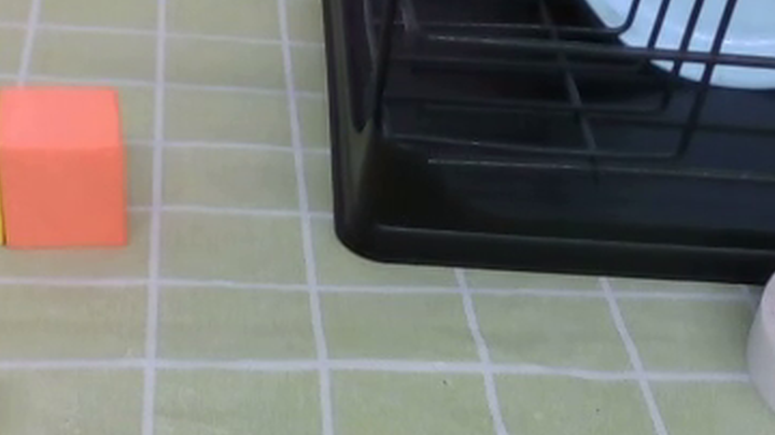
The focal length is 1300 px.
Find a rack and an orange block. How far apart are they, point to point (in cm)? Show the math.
Rack: pixel (515, 138), depth ≈ 45.8 cm
Orange block: pixel (61, 147), depth ≈ 39.8 cm
Offset across the image ≈ 14.3 cm
Depth offset = 45.8 − 39.8 = 6.0 cm
Distance = √(offset across the image² + depth offset²) = √(14.3² + 6.0²) = 15.5 cm
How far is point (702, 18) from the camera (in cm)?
48.9
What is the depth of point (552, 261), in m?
0.444
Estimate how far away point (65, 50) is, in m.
0.525
